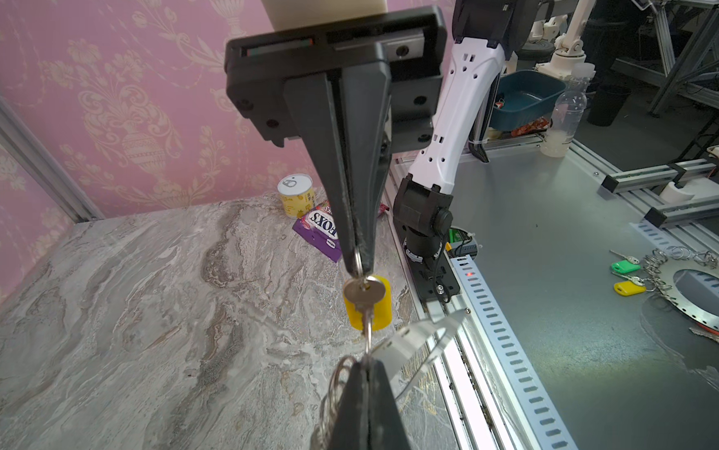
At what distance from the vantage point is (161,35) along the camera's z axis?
519mm

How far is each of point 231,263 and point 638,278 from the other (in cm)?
71.5

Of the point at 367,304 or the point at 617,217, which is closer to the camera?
the point at 367,304

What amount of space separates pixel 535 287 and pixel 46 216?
1.01 meters

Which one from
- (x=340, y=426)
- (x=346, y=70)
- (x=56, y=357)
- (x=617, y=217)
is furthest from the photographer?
(x=617, y=217)

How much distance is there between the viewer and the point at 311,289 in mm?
488

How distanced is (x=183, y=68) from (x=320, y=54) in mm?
599

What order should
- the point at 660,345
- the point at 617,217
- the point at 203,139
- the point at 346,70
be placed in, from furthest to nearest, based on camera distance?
the point at 203,139 > the point at 617,217 > the point at 660,345 > the point at 346,70

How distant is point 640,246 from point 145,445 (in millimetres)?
817

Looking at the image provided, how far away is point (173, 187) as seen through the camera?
0.71 metres

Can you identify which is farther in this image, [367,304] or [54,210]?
[54,210]

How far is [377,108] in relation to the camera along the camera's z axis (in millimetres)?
111

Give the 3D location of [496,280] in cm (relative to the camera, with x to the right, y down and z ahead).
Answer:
(23.6, 8.8, 46.7)

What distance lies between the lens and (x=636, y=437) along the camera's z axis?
31.0cm

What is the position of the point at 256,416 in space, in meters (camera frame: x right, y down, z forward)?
(-0.131, 0.228, 0.362)

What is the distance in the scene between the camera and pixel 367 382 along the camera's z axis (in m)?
0.08

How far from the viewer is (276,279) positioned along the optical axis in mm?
507

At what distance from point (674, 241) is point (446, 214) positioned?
46.2cm

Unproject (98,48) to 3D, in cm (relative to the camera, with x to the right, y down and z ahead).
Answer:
(-48.2, -30.6, 51.8)

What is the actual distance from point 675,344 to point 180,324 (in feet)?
2.41

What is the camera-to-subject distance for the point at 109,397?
15.47 inches

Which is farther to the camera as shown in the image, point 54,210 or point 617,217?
point 54,210

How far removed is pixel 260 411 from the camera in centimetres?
36.5
